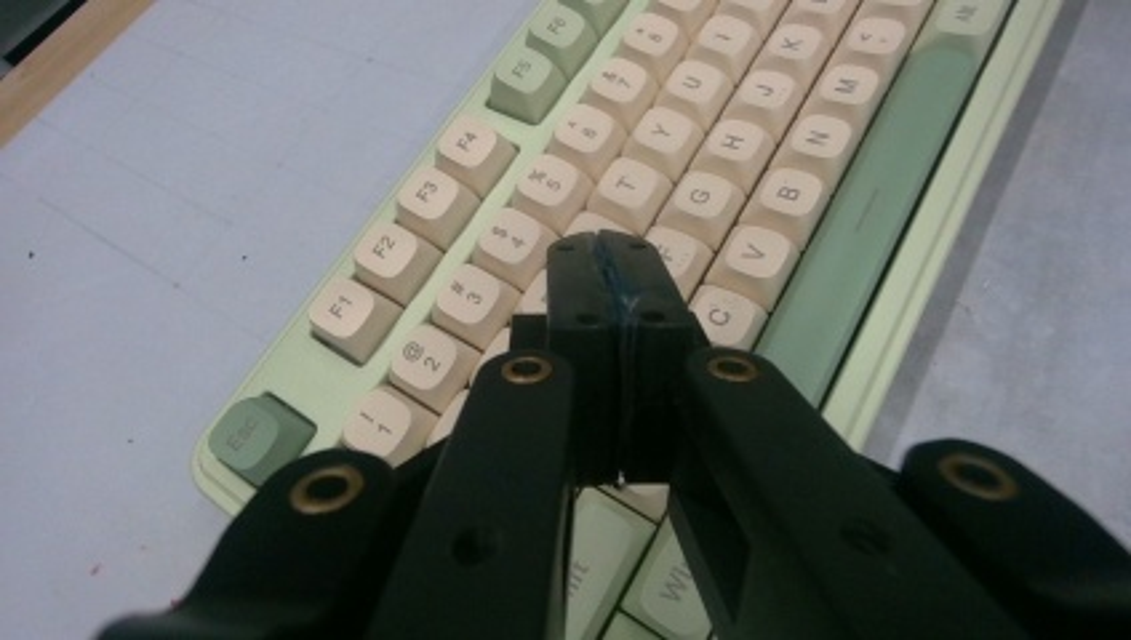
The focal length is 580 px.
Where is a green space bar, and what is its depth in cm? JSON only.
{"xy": [838, 273], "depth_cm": 13.4}
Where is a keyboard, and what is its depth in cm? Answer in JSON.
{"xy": [764, 132], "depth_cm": 15.2}
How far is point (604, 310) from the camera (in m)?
0.09
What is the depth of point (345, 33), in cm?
25.6
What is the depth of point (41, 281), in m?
0.23
